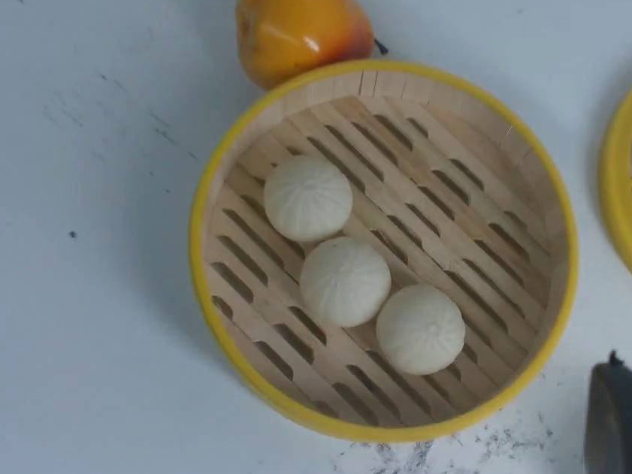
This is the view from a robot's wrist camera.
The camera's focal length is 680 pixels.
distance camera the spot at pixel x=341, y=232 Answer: 416 mm
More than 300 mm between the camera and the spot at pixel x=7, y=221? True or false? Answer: true
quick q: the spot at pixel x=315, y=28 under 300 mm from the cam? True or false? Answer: false
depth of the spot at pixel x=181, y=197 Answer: 471 mm
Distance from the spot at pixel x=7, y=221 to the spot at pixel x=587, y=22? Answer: 428 mm
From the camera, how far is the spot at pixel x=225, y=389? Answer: 429 mm
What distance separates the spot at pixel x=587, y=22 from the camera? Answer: 490 mm
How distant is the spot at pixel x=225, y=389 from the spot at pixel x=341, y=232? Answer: 122 mm
